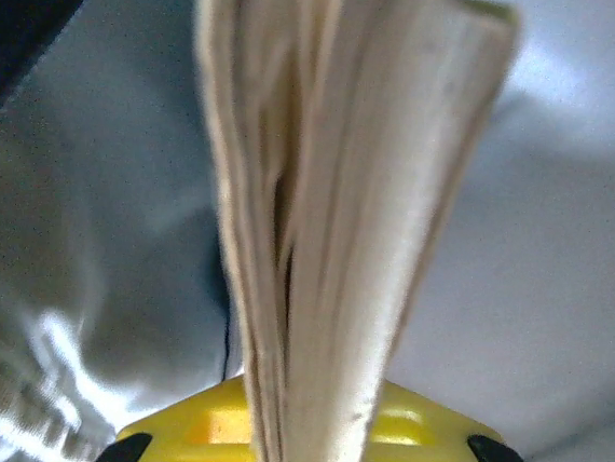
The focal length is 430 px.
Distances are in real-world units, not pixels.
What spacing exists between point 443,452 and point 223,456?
3.1 centimetres

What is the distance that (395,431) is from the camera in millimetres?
73

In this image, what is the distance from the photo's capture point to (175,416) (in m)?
0.070

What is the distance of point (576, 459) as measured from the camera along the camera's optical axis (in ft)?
0.608

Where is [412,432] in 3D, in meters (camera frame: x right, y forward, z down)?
(0.018, 0.072, 0.035)

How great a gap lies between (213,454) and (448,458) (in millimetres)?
33

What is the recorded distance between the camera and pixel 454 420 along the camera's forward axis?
0.229ft

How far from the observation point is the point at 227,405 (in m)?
0.072

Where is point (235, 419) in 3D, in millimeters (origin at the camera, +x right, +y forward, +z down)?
(-12, 71, 32)

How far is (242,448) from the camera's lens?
6.1 centimetres

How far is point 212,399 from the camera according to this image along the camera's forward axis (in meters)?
0.074

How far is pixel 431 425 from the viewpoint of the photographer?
0.070 metres

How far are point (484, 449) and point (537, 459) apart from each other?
0.181 m
